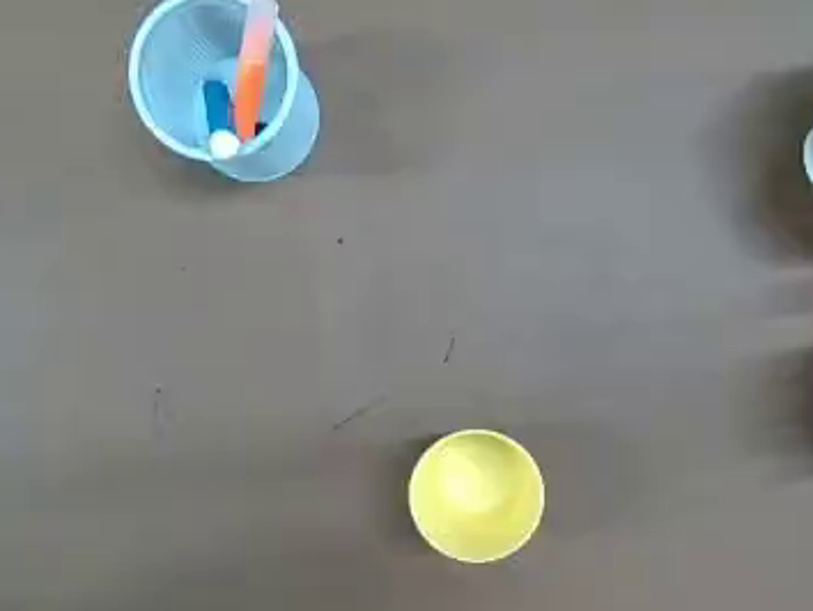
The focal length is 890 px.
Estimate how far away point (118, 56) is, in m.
0.560
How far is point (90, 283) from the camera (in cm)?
57.6
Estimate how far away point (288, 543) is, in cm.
59.1
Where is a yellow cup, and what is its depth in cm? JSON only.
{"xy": [476, 495], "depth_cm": 55.7}
